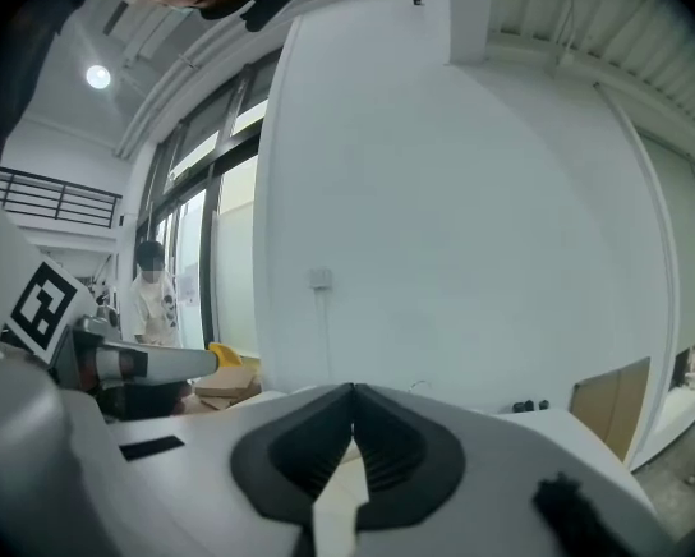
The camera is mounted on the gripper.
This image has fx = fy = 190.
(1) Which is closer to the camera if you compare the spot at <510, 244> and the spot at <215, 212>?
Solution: spot at <510, 244>
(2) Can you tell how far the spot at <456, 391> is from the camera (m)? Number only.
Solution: 0.601
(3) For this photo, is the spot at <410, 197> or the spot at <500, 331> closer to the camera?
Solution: spot at <500, 331>
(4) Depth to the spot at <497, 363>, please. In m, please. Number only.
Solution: 0.559
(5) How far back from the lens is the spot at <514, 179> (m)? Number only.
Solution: 0.573
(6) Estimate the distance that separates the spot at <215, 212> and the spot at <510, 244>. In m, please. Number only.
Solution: 2.190
